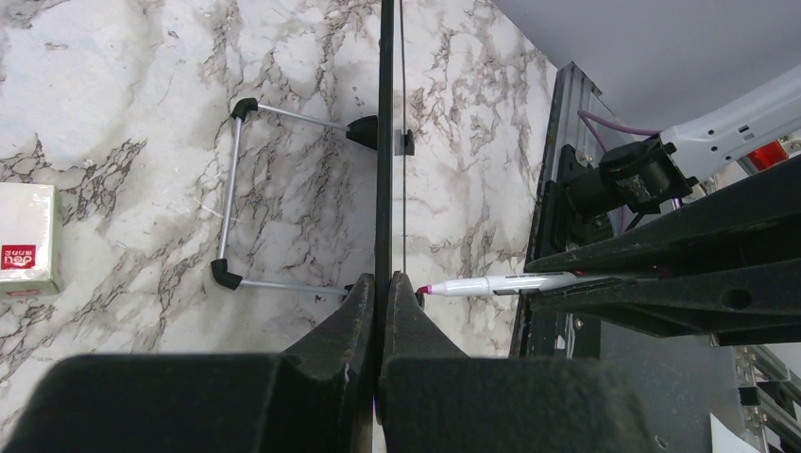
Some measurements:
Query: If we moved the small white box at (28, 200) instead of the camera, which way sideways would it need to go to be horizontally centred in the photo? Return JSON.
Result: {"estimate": "right"}
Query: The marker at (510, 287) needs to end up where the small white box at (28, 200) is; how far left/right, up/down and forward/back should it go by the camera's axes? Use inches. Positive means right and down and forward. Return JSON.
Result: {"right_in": -9.9, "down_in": -1.7, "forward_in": 0.5}
